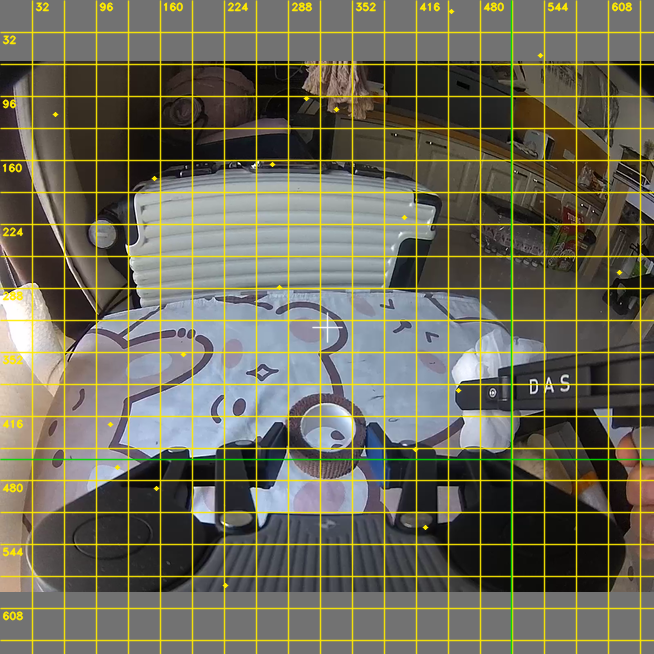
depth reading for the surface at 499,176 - 1143 mm
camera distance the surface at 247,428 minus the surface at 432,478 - 226 mm
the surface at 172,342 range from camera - 380 mm
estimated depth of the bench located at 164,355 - 363 mm
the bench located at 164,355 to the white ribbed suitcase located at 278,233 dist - 231 mm
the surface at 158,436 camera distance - 282 mm
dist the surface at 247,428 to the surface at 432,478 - 255 mm
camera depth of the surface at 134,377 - 334 mm
